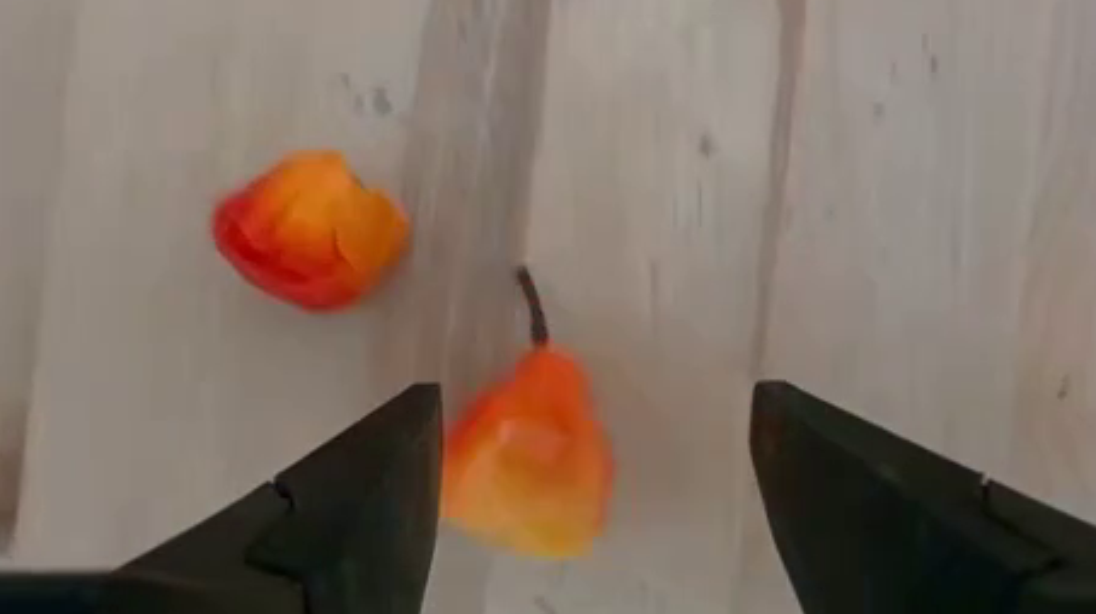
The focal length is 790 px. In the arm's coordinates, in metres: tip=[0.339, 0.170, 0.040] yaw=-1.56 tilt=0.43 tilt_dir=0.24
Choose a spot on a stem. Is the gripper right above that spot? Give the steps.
Stem: pixel (523, 274)
Where the gripper would land: (594, 397)
Offset right in the picture ≈ -0.014 m
Offset up in the picture ≈ 0.022 m
Picture right, in the arm's axes = (cos(yaw), sin(yaw)) = (cos(-1.56), sin(-1.56)) = (0.011, -1.000)
Picture up, in the arm's axes = (-sin(yaw), cos(yaw)) = (1.000, 0.011)
Move = offset right · picture right + offset up · picture up = -0.014 · (0.011, -1.000) + 0.022 · (1.000, 0.011) = (0.022, 0.014) m
New position = tip + move = (0.339, 0.170) + (0.022, 0.014) = (0.361, 0.184) m
Distance to move = √(0.022² + 0.014²) = 0.026 m
Lined up (within 0.02 m)? 0.026 ≥ 0.02, so no
